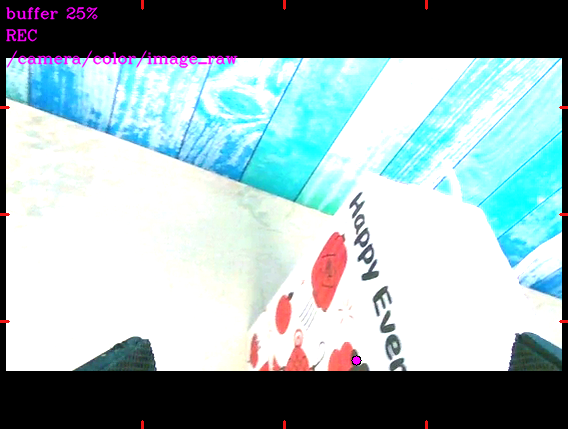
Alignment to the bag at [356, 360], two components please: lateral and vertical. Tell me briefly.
1.6cm right and 11.2cm down in the gripper frame.
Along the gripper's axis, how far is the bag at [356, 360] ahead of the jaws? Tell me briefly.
Roughly 10.4cm.
